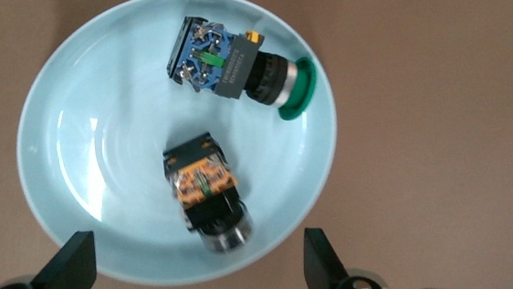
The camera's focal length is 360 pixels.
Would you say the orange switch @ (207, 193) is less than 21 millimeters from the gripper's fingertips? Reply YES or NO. NO
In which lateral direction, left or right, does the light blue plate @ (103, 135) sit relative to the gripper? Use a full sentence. To grasp the light blue plate @ (103, 135), the jaws have to slide left.
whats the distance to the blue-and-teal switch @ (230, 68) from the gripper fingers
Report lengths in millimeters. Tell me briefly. The blue-and-teal switch @ (230, 68) lies roughly 84 millimeters from the fingertips.
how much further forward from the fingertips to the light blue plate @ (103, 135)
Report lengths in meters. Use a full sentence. Looking down the gripper's axis, the fingertips are behind the light blue plate @ (103, 135) by 0.049 meters.
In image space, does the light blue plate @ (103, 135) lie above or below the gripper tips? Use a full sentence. The light blue plate @ (103, 135) appears above the gripper tips in the image.
